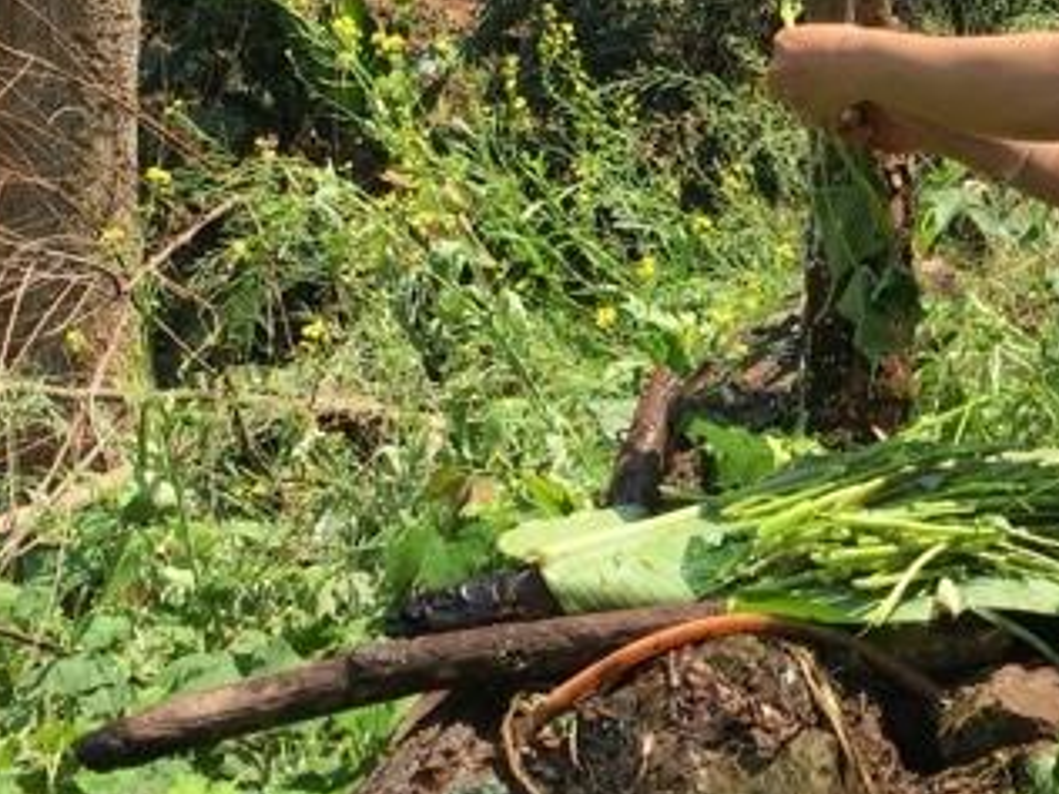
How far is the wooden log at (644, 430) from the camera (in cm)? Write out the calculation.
Opposite edges: (670, 372), (625, 508)
True span ~ 21.2 cm
Span in pixels = sqrt((670 - 625)**2 + (508 - 372)**2) = 143 px
Focal length ~ 2380 px
Depth = focal length * true span / span in pixels = 2380 * 21.2 / 143 = 352.8 cm
